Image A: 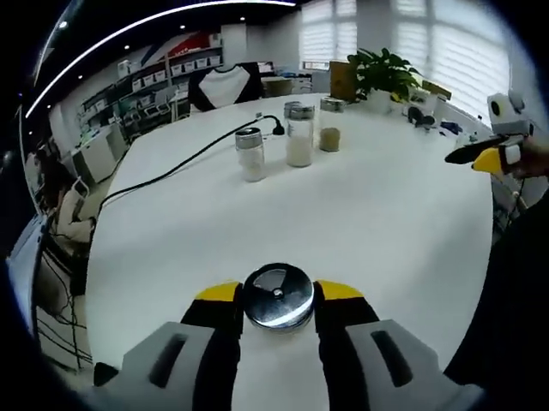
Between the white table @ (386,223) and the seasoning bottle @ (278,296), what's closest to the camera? the seasoning bottle
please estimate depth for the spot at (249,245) approximately 22.1 centimeters
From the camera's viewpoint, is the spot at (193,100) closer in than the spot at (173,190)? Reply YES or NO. NO
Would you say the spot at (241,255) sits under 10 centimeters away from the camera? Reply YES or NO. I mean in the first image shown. NO
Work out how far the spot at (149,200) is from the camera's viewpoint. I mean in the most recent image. approximately 29.7 centimeters
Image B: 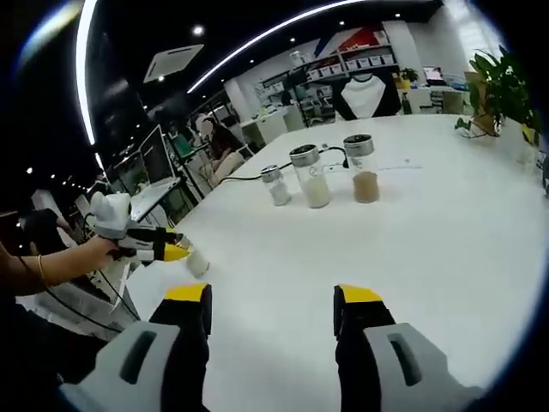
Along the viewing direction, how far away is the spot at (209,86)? approximately 480.3 centimeters
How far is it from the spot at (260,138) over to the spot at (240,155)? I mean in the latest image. approximately 151.0 centimeters
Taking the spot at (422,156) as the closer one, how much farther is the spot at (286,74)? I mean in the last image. approximately 263.6 centimeters
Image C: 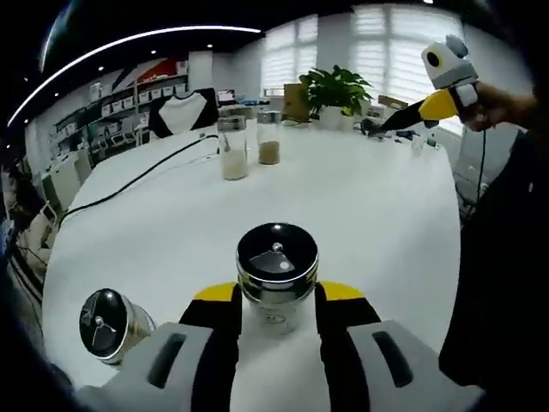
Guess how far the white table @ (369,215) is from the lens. approximately 25.9 centimeters
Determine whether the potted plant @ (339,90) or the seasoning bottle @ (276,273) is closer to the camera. the seasoning bottle
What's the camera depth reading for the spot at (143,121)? approximately 219.1 centimeters
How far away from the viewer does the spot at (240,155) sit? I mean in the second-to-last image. approximately 219.4 centimeters
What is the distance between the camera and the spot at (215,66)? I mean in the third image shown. approximately 359.1 centimeters
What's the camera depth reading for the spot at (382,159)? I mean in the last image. approximately 50.7 centimeters
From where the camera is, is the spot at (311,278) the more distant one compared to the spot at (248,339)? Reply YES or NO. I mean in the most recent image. NO
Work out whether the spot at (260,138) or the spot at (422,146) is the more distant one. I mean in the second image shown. the spot at (260,138)
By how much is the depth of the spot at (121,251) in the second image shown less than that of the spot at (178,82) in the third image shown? 299.9 centimeters
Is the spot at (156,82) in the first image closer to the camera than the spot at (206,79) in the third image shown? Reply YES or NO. YES
